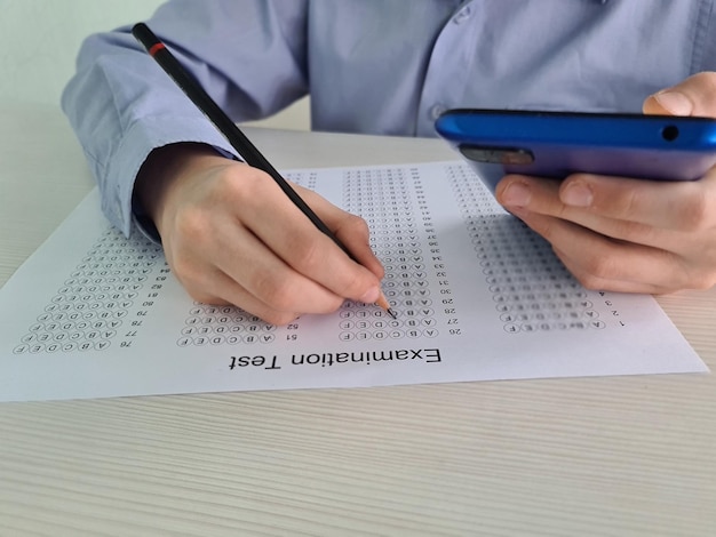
camera to the pencil at (232,130) distance pls
[centimetres] Roughly is fine. Format: JSON
=> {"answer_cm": 36}
What's the camera depth reading for pixel (0,429) (centimetres)? Roughly is fine. Format: JSON
=> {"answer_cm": 30}
Camera-to-phone camera module at (498,154) range (centimetres)? Roughly is fine. Format: JSON
=> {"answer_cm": 31}
i need the depth for pixel (563,453)
[centimetres] Roughly is fine. Format: JSON
=> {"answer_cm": 28}
how far away is pixel (504,395) from the camera in this shot
[centimetres] Roughly is fine. Format: JSON
=> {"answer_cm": 30}
In this picture, how far from the camera is pixel (603,432) (centimetres)? Roughly is fine. Format: JSON
=> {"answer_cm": 29}
How much is the distance from pixel (0,429) to the pencil at (232,130) (centimetres)? Roughly is fine. Format: JSON
=> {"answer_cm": 14}
